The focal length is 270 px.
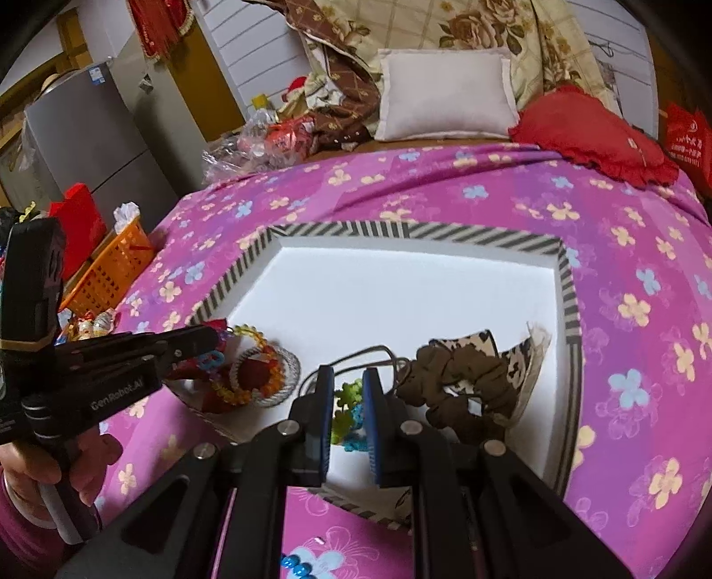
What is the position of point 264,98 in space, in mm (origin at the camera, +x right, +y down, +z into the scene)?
(-334, -870, 872)

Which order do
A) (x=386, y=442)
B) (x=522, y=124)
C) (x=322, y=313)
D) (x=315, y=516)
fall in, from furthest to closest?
(x=522, y=124), (x=322, y=313), (x=315, y=516), (x=386, y=442)

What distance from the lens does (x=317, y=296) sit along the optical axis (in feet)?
0.866

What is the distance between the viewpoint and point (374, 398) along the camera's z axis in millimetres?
97

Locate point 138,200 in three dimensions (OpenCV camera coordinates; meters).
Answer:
(-1.047, -0.533, 1.019)

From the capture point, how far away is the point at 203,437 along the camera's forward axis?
197 millimetres

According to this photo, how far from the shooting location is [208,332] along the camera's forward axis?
18.0cm

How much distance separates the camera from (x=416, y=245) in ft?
0.825

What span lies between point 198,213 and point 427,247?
0.645 m

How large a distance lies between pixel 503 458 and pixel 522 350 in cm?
10.6

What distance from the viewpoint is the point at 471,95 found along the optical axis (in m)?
0.491

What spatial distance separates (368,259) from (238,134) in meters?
0.938

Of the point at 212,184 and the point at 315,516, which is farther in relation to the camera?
the point at 212,184

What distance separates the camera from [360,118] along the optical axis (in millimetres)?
645

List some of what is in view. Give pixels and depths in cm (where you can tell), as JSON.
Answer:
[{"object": "orange bead bracelet", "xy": [271, 370]}, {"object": "brown scrunchie", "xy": [458, 379], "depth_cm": 14.9}, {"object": "orange basket", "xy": [111, 271], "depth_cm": 46.2}, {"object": "colourful bead bracelet", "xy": [227, 393]}]

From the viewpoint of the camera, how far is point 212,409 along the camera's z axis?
0.631 feet

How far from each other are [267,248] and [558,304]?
319 mm

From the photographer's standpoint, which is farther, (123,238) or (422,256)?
(123,238)
